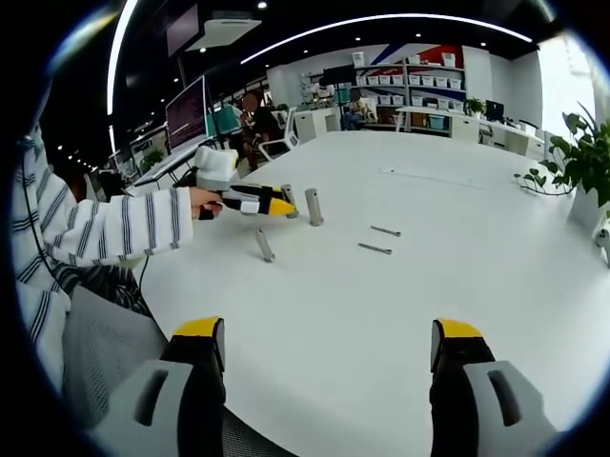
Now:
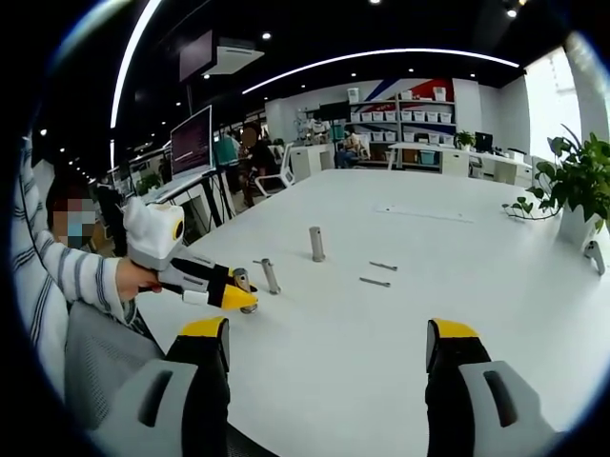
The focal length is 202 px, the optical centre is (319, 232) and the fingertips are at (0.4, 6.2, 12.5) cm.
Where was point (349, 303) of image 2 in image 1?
[346, 271]
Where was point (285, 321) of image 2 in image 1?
[280, 290]
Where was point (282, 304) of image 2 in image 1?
[277, 272]
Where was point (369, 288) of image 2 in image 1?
[369, 255]
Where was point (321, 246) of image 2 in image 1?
[318, 209]
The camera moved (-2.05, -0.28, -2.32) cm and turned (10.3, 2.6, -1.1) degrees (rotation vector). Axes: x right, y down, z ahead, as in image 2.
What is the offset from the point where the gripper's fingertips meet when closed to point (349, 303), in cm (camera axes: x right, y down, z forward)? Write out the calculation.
In image 1: (346, 271)
Lens distortion: too large to triangulate
Depth by eye: about 27.5 cm
Right of the camera: about 4.3 cm
Down from the camera: about 10.2 cm
From the fingertips = (right, down, depth) - fingertips = (4.3, 10.2, 27.5) - (0.4, 6.2, 12.5) = (3.9, 4.0, 15.0) cm
Between the fingers? no
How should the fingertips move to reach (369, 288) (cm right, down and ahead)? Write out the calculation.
In image 1: (369, 255)
Lens distortion: small
With the camera's turn undone = (369, 255) rotated by (-10.3, -2.6, 1.1) degrees = (360, 293)
Parallax in x = 360 - 369 = -9 px, too small to triangulate
Depth by eye: about 29.5 cm
Right of the camera: about 7.7 cm
Down from the camera: about 8.7 cm
From the fingertips = (right, down, depth) - fingertips = (7.7, 8.7, 29.5) - (0.4, 6.2, 12.5) = (7.3, 2.5, 17.0) cm
Between the fingers? no
